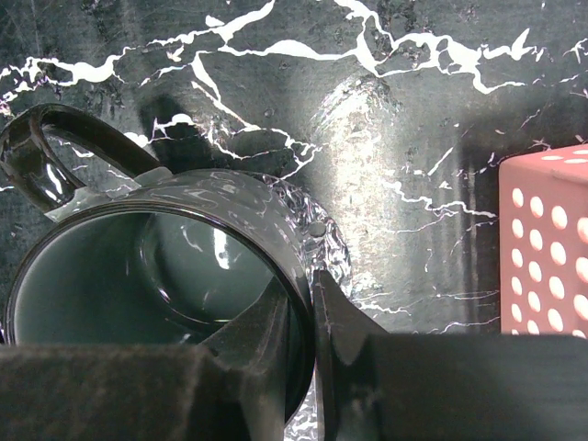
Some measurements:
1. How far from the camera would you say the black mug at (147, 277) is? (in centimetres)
17.9 centimetres
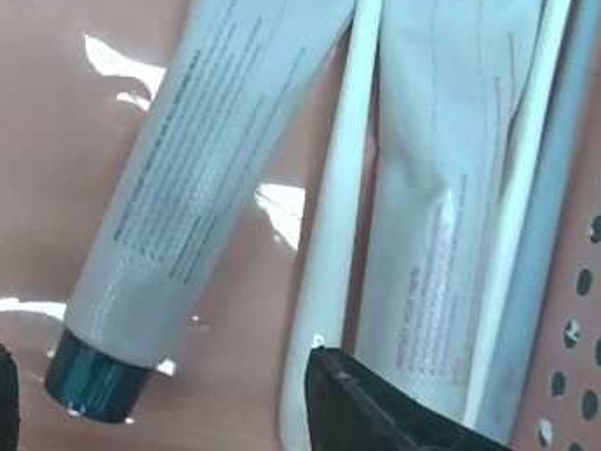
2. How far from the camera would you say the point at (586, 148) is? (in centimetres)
22.8 centimetres
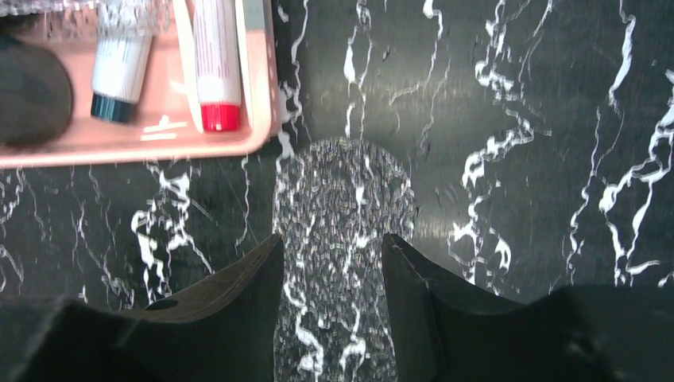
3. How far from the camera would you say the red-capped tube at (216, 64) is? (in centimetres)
24.5 centimetres
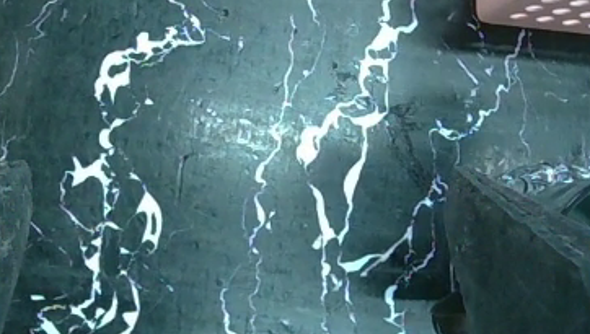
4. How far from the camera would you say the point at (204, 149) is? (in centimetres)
35.7 centimetres
